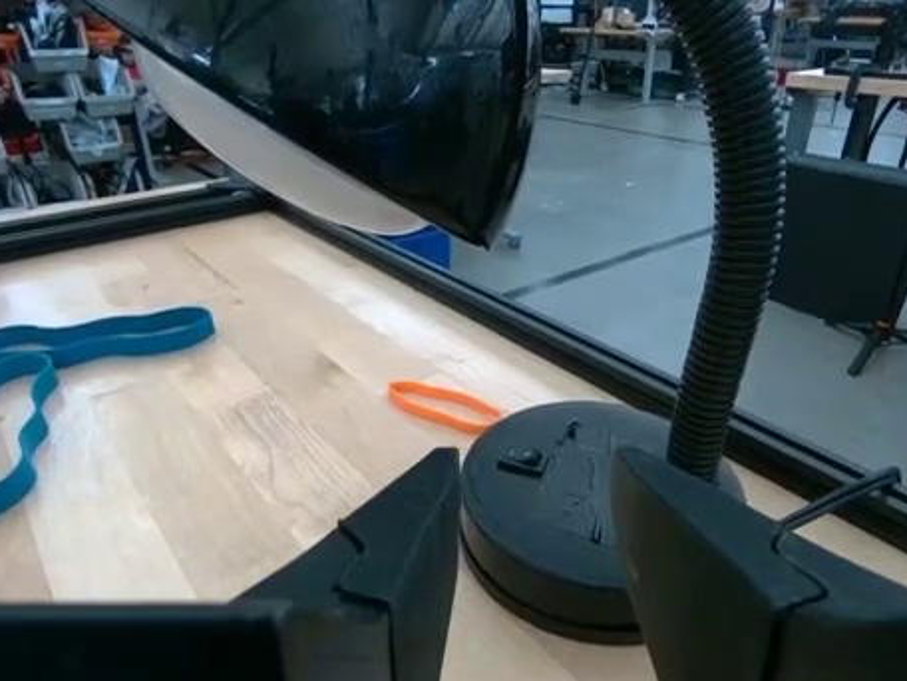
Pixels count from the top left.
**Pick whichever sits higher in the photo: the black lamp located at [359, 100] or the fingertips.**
the black lamp located at [359, 100]

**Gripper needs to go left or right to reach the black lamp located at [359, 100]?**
left

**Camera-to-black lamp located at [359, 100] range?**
15.1 centimeters

